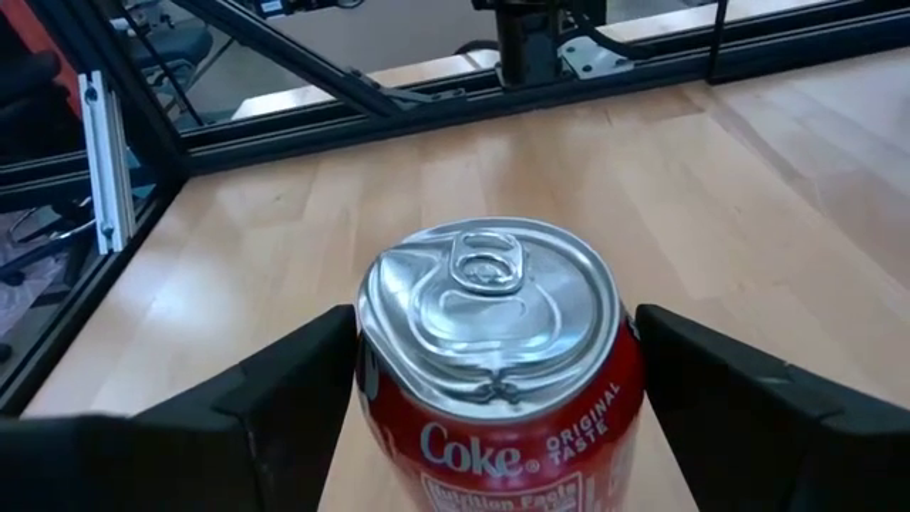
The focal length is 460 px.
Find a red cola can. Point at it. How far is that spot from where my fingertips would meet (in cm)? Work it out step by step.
Where the fingertips would meet: at (498, 334), depth ≈ 10.9 cm
Red cola can: at (501, 374), depth ≈ 8.4 cm
Forward = object depth - fingertip depth = 8.4 - 10.9 = -2.5 cm
Right of the fingertips ≈ -0.2 cm
Down from the fingertips ≈ 0.3 cm
Distance = √(forward² + right² + down²) = √((-2.5)² + (-0.2)² + 0.3²) = 2.5 cm
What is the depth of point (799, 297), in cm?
22.5
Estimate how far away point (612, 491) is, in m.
0.097
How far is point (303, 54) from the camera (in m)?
0.385
